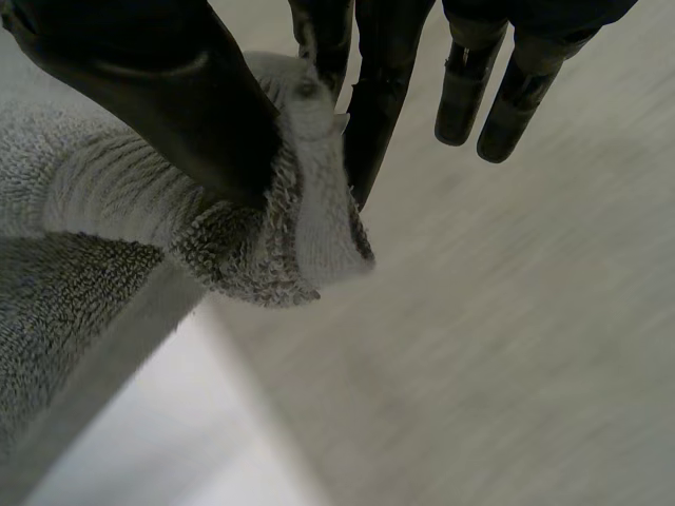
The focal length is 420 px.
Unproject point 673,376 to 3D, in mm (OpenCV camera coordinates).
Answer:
(377, 142, 457)

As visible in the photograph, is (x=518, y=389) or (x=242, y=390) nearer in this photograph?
(x=518, y=389)

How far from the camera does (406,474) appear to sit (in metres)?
0.517

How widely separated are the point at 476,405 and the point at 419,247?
0.676ft

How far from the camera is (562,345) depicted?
0.487 meters

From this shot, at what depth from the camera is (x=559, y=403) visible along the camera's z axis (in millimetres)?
482

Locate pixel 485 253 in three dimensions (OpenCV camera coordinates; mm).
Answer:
(189, 5, 518)

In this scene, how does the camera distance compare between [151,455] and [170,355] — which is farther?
[170,355]

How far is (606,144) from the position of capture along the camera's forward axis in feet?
1.624

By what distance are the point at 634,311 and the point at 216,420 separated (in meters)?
0.518

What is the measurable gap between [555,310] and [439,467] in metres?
0.238

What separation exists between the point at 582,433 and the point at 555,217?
0.831 ft

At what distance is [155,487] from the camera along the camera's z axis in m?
0.417

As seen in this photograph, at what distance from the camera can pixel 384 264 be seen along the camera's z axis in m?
0.548

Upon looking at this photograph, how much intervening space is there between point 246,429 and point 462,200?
41.9 centimetres

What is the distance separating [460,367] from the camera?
513 millimetres

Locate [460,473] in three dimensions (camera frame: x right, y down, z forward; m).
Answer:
(0.154, 0.273, 0.502)

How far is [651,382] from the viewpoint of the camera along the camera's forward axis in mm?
462

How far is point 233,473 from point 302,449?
10.0cm

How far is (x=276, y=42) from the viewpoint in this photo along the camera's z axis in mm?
618
